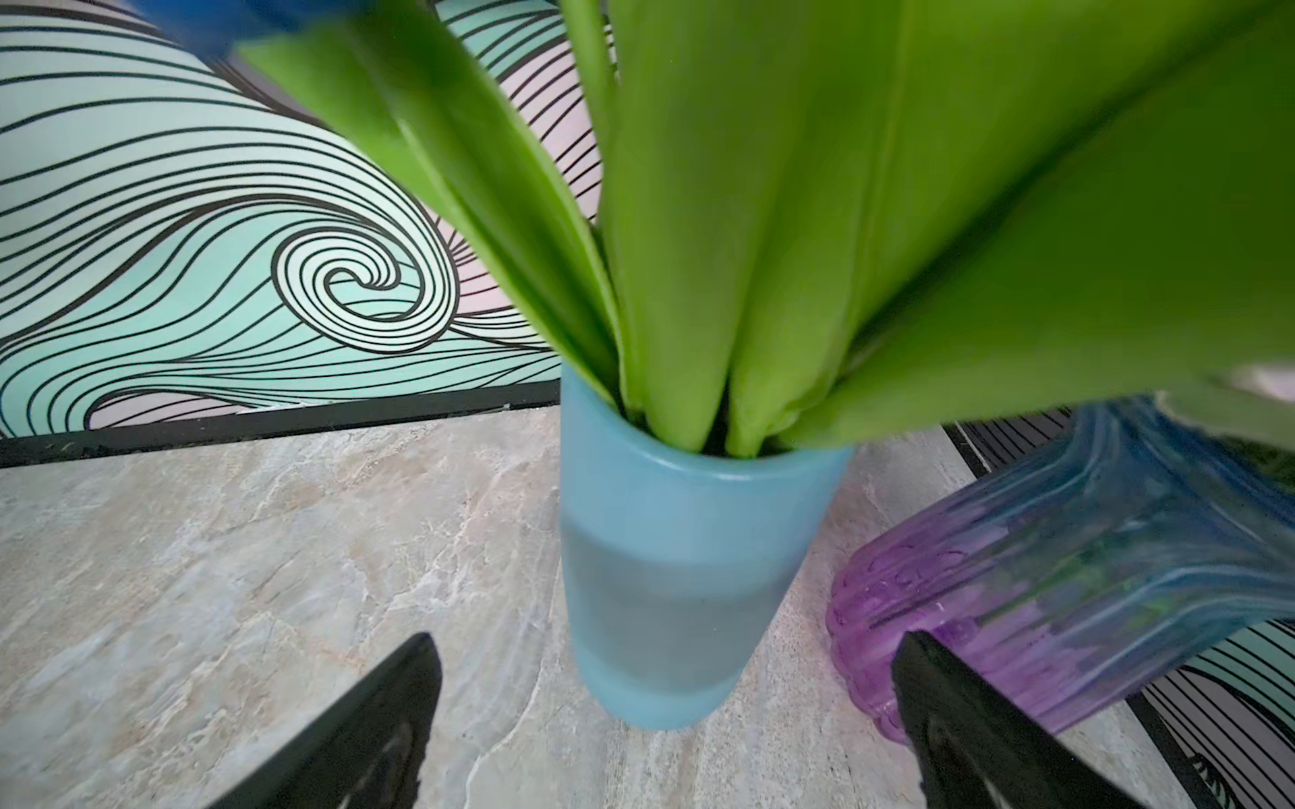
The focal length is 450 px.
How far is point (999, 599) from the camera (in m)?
0.173
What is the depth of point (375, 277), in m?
0.326
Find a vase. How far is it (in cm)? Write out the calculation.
Pixel: (1103, 557)
Edge pixels: (1007, 467), (1122, 697)
Span in pixels = sqrt((1122 - 1007)**2 + (697 - 467)**2) = 257 px
True span ~ 8.6 cm
Distance from the camera = focal length * true span / span in pixels = 450 * 8.6 / 257 = 15.1 cm
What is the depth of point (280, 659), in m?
0.250
